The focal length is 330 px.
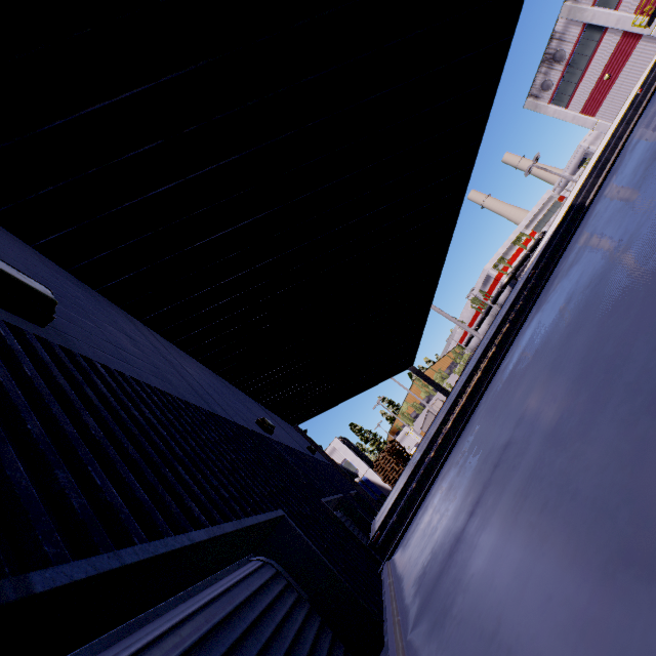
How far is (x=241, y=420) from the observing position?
5.14 meters

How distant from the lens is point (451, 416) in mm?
4801

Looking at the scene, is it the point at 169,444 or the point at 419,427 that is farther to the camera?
the point at 419,427

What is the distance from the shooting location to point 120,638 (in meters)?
1.18

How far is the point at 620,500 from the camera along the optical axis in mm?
520

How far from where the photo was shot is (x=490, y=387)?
246 cm

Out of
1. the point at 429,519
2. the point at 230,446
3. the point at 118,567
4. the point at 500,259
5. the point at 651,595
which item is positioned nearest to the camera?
the point at 651,595

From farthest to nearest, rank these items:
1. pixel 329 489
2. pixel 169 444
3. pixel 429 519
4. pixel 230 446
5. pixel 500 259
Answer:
pixel 500 259 → pixel 329 489 → pixel 230 446 → pixel 169 444 → pixel 429 519

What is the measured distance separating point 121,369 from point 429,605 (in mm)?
2574

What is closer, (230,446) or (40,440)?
(40,440)

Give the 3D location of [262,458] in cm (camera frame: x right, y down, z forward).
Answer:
(-79, 159, 399)

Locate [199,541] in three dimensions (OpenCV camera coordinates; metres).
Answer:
(-0.52, 0.87, 1.33)

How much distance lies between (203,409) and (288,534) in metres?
1.77

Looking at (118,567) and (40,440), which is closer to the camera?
(118,567)

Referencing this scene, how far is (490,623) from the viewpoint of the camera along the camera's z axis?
66cm

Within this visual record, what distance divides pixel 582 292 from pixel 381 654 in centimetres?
170

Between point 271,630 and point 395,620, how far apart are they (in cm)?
86

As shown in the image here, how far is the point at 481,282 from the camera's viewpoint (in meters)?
61.5

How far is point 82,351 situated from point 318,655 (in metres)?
2.40

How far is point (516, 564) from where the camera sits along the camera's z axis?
27.6 inches

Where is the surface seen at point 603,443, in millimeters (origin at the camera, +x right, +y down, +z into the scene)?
(551, 231, 657)

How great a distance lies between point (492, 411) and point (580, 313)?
2.49 ft

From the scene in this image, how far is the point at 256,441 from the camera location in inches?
184
